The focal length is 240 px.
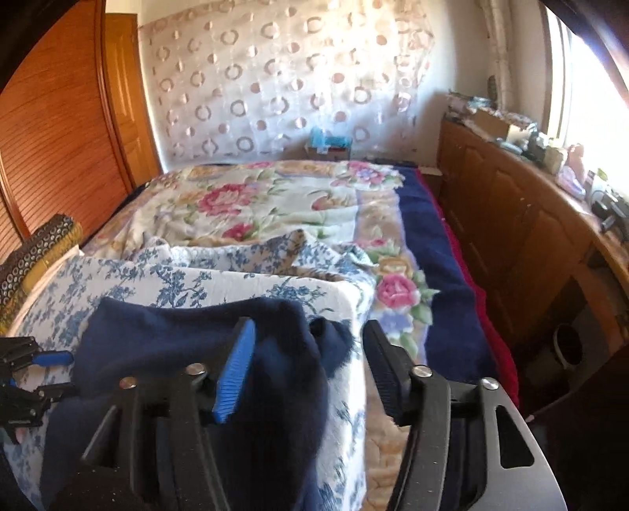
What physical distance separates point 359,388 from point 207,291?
0.571 ft

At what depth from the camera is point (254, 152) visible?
6.038ft

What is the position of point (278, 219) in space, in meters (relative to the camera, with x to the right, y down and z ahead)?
(-0.107, -0.143, 0.826)

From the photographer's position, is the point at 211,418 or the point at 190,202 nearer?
the point at 211,418

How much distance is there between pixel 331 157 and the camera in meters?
1.564

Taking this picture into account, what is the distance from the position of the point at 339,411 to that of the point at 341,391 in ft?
0.051

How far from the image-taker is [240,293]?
232 millimetres

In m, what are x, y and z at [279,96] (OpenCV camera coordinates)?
(-0.221, -1.235, 1.509)

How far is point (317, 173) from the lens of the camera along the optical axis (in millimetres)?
1090

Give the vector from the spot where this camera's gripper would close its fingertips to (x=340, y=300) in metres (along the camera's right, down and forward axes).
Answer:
(0.027, 0.000, 0.090)

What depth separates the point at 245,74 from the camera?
4.540ft

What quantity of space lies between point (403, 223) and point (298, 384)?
2.491 feet

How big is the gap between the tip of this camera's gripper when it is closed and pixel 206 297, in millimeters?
146

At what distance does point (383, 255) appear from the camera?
65.9 cm

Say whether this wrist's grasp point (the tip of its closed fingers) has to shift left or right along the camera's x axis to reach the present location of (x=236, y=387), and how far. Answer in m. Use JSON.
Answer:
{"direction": "left", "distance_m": 0.028}

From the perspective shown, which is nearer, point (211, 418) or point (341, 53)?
point (211, 418)

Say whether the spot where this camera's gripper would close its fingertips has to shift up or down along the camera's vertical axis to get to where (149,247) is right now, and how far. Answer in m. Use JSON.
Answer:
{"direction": "up", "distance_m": 0.072}

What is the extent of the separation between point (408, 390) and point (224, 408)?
0.060 m

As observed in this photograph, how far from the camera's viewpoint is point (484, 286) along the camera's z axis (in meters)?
1.086

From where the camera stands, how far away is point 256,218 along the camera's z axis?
32.90 inches

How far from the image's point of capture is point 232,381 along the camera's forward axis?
0.076 meters

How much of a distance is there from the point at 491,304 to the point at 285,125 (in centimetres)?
185.0

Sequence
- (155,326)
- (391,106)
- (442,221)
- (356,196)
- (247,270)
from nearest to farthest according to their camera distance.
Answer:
1. (155,326)
2. (247,270)
3. (442,221)
4. (356,196)
5. (391,106)

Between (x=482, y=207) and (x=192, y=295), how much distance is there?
4.782ft

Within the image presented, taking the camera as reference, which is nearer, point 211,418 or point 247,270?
point 211,418

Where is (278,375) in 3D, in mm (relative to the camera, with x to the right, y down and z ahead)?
(-16, 60, 116)

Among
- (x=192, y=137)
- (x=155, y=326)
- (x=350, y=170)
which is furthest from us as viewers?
(x=192, y=137)
